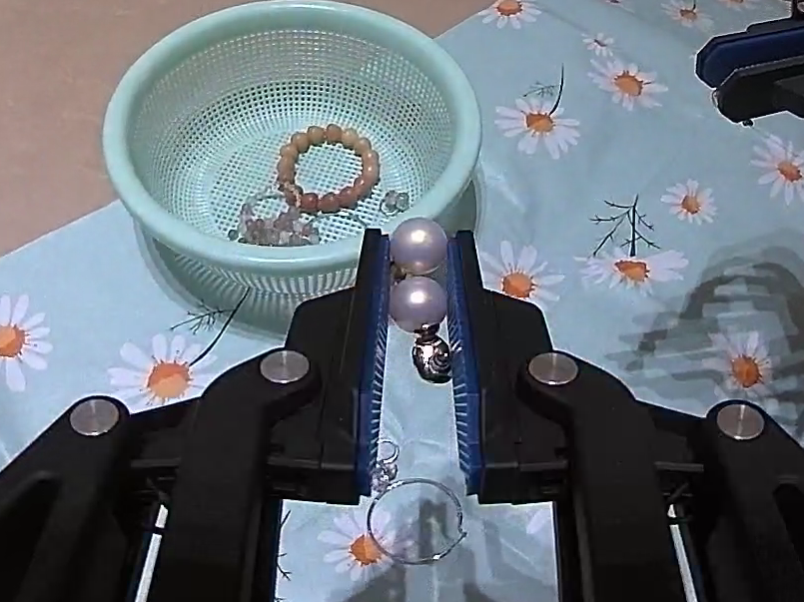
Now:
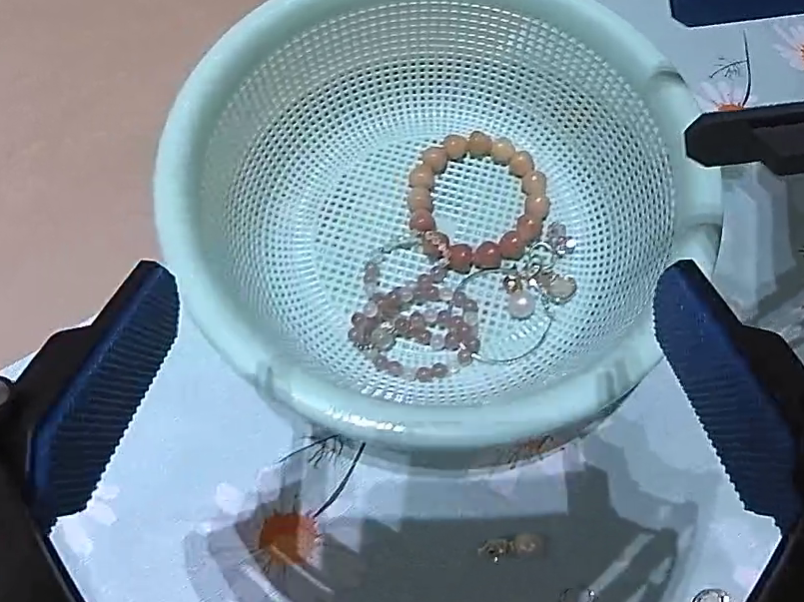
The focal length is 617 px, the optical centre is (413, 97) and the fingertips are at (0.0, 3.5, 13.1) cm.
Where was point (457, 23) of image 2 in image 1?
[325, 48]
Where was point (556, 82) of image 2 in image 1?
[392, 95]
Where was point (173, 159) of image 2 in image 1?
[118, 113]
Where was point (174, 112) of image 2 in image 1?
[118, 89]
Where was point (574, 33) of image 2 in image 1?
[409, 59]
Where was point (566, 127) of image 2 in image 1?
[399, 125]
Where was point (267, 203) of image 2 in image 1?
[179, 164]
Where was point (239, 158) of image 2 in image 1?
[161, 127]
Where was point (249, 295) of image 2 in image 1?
[159, 202]
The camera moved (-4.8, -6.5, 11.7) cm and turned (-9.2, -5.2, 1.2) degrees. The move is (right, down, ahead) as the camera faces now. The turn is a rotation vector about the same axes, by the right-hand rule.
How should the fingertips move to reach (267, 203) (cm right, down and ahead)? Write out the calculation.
Same point in image 1: (179, 164)
Lens distortion: small
Without the rotation = (179, 164) rotated by (9.2, 5.2, -1.2) degrees = (243, 68)
Disparity in y = 68 - 203 = -135 px
Pixels from centre = 68 - 97 = -29 px
Depth = (focal length * move down - pixels from centre * move ahead) / disparity = (617 * (-6.5) - (-29) * 11.7) / (-135) = (-4010.5 - (-339.3)) / (-135) = -3671.2 / (-135) = 27.2 cm
Right of the camera ≈ -6.6 cm
Down from the camera ≈ 4.8 cm
Offset = (right, down, depth) - fingertips = (-6.6, 4.8, 27.2) - (0.0, 3.5, 13.1) = (-6.6, 1.3, 14.1) cm
Between the fingers? no
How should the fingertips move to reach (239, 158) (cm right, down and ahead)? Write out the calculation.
Same point in image 1: (161, 127)
Lens distortion: small
Without the rotation = (161, 127) rotated by (9.2, 5.2, -1.2) degrees = (223, 33)
Disparity in y = 33 - 158 = -125 px
Pixels from centre = 33 - 97 = -64 px
Depth = (focal length * move down - pixels from centre * move ahead) / disparity = (617 * (-6.5) - (-64) * 11.7) / (-125) = (-4010.5 - (-748.8)) / (-125) = -3261.7 / (-125) = 26.1 cm
Right of the camera ≈ -7.6 cm
Down from the camera ≈ 2.7 cm
Offset = (right, down, depth) - fingertips = (-7.6, 2.7, 26.1) - (0.0, 3.5, 13.1) = (-7.6, -0.8, 13.0) cm
Between the fingers? no
